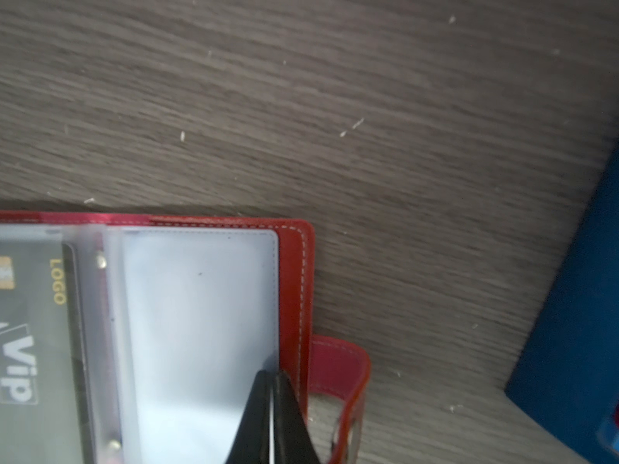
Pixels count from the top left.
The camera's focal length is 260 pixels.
Question: Distance from camera to the spot at pixel column 345, row 31 minus distance to the spot at pixel column 258, row 435: what is it?
Answer: roughly 2.0 cm

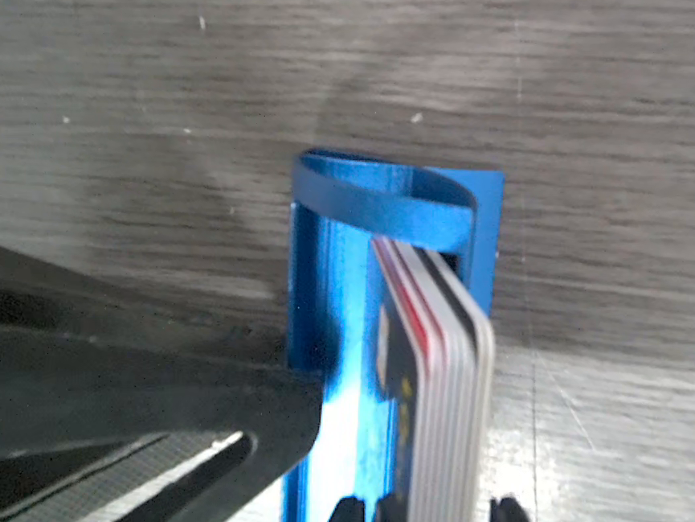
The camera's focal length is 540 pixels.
Question: Distance from camera to the spot at pixel column 9, row 64 minus distance to the spot at pixel column 549, row 85: what is it?
Answer: roughly 4.8 cm

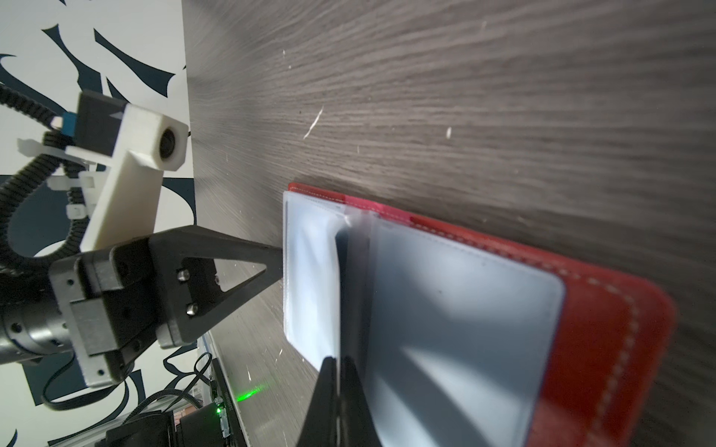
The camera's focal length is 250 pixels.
Question: Distance from camera to the spot at pixel column 144, row 112 minus distance to the spot at pixel column 514, row 263: what is it?
Answer: roughly 7.4 cm

